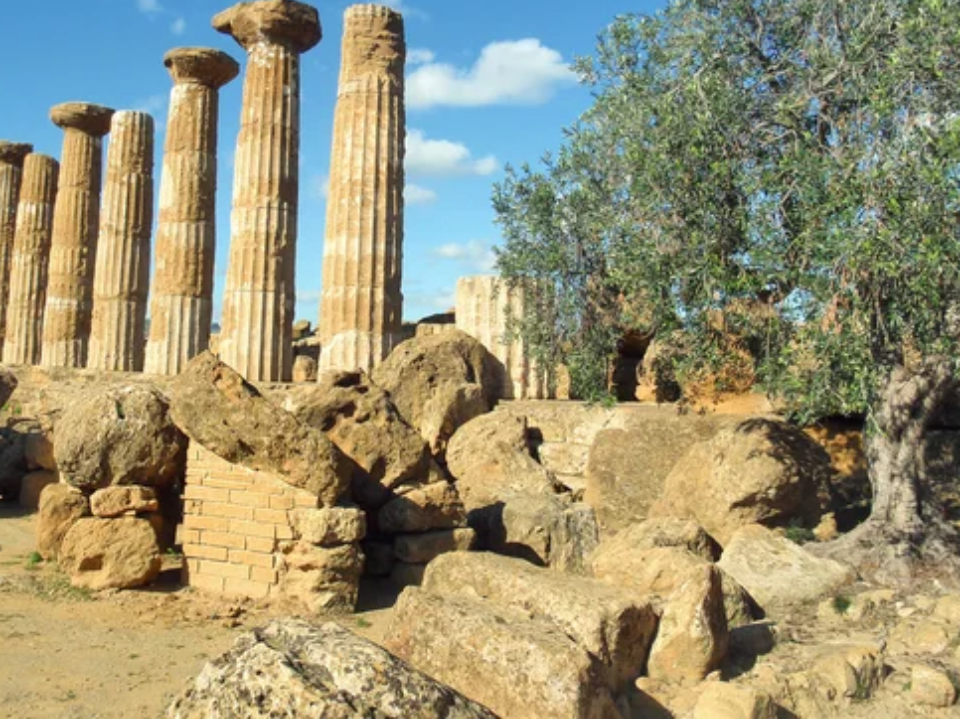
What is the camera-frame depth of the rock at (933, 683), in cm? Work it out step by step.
Edges: (908, 690), (956, 690)
True size across the line of sight ≈ 30.1 cm
Size in the image = 956 − 908 = 48 px
Focal length ≈ 970 px
Distance = focal length × true size ÷ size in the image = 970 × 30.1 ÷ 48 = 608.3 cm
